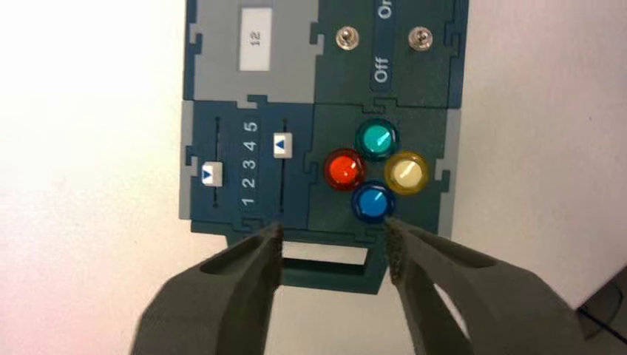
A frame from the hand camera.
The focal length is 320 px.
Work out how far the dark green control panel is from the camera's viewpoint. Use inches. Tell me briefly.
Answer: 10 inches or so.
